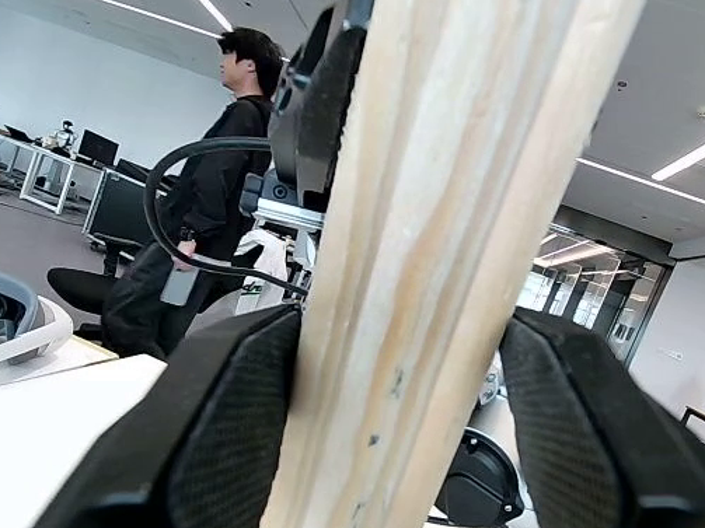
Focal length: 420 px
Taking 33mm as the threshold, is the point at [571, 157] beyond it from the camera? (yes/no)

Yes

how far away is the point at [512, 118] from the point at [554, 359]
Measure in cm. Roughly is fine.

4cm

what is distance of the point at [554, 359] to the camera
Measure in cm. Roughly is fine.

6cm

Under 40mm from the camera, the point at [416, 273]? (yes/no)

No

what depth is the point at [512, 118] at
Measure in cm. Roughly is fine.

7cm

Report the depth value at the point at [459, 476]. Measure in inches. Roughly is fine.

10in

